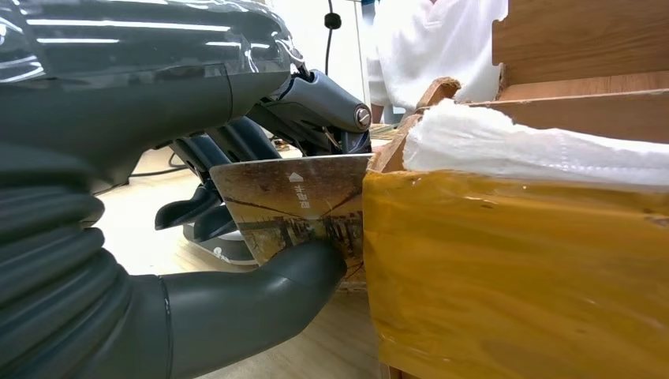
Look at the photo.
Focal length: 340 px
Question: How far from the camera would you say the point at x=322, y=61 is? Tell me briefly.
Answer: The point at x=322, y=61 lies at roughly 556 millimetres from the camera.

